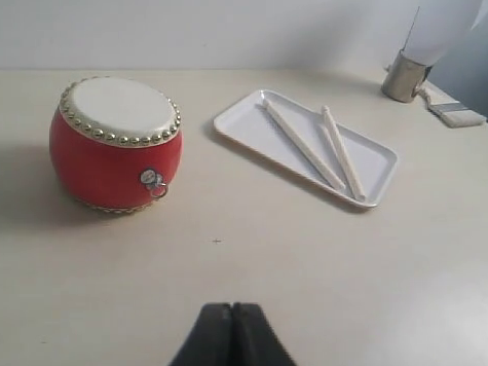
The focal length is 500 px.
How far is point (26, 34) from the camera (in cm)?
64.8
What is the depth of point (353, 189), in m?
0.69
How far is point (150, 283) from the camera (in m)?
0.47
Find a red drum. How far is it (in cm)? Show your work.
Position in the image: (115, 127)
Endpoints: (116, 78), (116, 212)
Span in the image = 212 - 78 = 134 px
Physical span: about 13.8 cm
Distance = focal length * physical span / span in the image = 500 * 13.8 / 134 = 51.5 cm
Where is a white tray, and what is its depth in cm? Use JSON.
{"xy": [246, 122], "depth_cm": 75.2}
